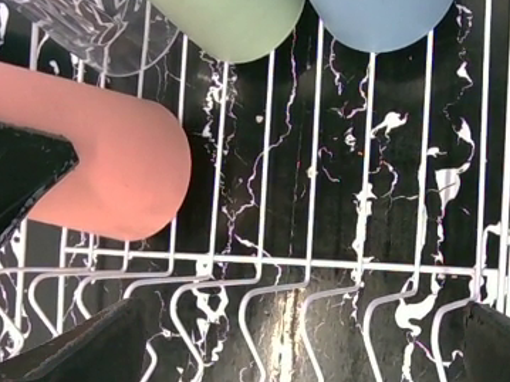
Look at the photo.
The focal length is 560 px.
- the salmon-pink tumbler seen at (x=125, y=189) left-right relation to gripper: Left
- the salmon-pink tumbler seen at (x=125, y=189) along-axis distance ahead of gripper: 123 mm
